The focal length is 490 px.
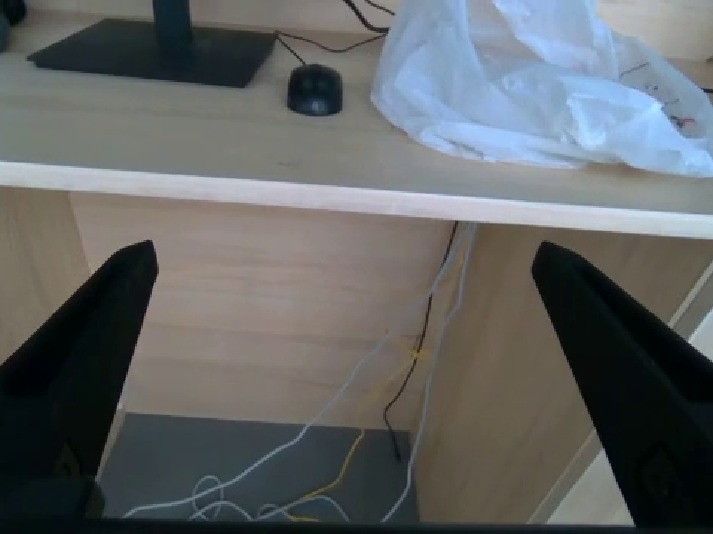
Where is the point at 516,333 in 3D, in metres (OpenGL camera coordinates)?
(0.220, -0.094, -0.702)

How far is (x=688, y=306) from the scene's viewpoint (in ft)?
1.402

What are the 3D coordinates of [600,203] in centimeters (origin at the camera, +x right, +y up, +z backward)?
(16.3, 4.2, -34.3)

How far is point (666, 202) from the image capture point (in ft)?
1.171

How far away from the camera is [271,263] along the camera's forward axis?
2.956 ft

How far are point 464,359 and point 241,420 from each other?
57.9cm

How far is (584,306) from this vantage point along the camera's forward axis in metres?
0.111

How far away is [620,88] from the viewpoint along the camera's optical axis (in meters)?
0.325

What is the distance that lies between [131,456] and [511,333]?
0.879m

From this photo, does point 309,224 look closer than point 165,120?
No

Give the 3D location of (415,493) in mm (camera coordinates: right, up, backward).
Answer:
(126, -510, -1091)

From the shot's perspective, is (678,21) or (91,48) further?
(678,21)

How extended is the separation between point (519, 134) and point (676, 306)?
0.209m

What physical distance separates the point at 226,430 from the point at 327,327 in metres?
0.389

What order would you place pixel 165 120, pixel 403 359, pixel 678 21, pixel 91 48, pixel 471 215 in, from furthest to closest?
1. pixel 403 359
2. pixel 678 21
3. pixel 91 48
4. pixel 165 120
5. pixel 471 215

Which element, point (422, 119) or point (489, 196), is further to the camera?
point (422, 119)

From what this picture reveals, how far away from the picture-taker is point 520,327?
69.0cm

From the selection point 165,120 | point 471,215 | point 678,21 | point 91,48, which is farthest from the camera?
point 678,21

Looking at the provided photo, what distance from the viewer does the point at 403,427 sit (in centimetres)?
117.6

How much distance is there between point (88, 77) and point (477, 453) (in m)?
0.758

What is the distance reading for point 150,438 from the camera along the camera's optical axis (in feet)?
3.568

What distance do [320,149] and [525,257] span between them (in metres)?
0.424

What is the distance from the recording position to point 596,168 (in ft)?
1.289
